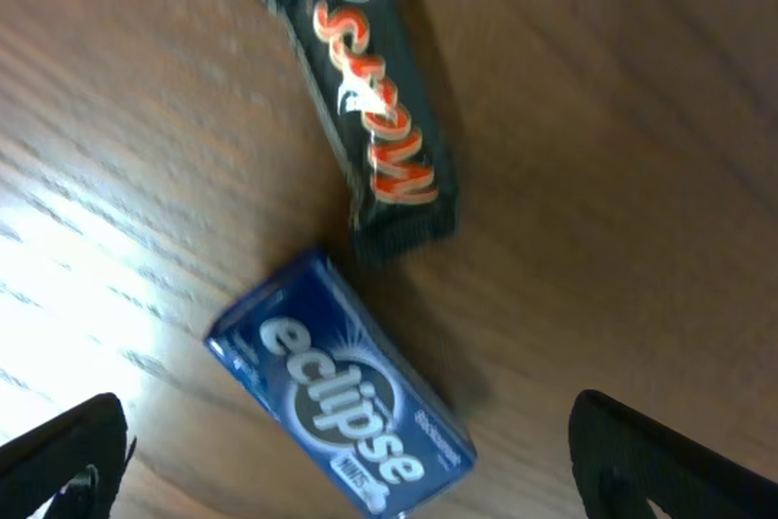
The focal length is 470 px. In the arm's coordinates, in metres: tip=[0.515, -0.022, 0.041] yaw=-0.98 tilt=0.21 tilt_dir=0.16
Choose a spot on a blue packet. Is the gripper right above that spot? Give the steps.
Blue packet: pixel (298, 340)
Going straight down, the gripper lands at: (332, 364)
Error right in the image ≈ -0.009 m
Error up in the image ≈ 0.006 m
Image right, in the arm's axes = (cos(yaw), sin(yaw)) = (cos(-0.98), sin(-0.98)) = (0.557, -0.830)
Image up, in the arm's axes = (-sin(yaw), cos(yaw)) = (0.830, 0.557)
Move = error right × image right + error up × image up = -0.009 × (0.557, -0.830) + 0.006 × (0.830, 0.557) = (0.000, 0.011) m
Goal = tip + move = (0.515, -0.022) + (0.000, 0.011) = (0.515, -0.011) m
Distance to move = √(0.000² + 0.011²) = 0.011 m
Lined up (within 0.02 m)? 0.011 < 0.02, so yes
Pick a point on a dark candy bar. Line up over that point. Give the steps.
Dark candy bar: pixel (347, 33)
Going straight down, the gripper lands at: (332, 364)
Error right in the image ≈ 0.004 m
Error up in the image ≈ 0.079 m
Image right, in the arm's axes = (cos(yaw), sin(yaw)) = (cos(-0.98), sin(-0.98)) = (0.557, -0.830)
Image up, in the arm's axes = (-sin(yaw), cos(yaw)) = (0.830, 0.557)
Move = error right × image right + error up × image up = 0.004 × (0.557, -0.830) + 0.079 × (0.830, 0.557) = (0.068, 0.041) m
Goal = tip + move = (0.515, -0.022) + (0.068, 0.041) = (0.583, 0.019) m
Distance to move = √(0.068² + 0.041²) = 0.079 m
Lined up to begin with (within 0.02 m)? 0.079 ≥ 0.02, so no
